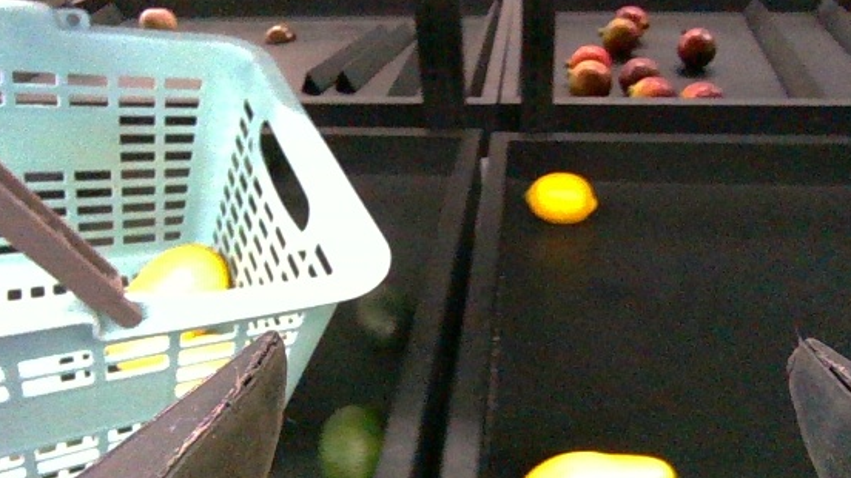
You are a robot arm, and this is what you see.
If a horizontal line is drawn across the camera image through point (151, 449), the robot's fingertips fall above it.
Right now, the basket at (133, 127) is 449 mm from the gripper tips.
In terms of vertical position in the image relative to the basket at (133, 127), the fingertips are further down.
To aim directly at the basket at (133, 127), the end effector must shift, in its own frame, down.
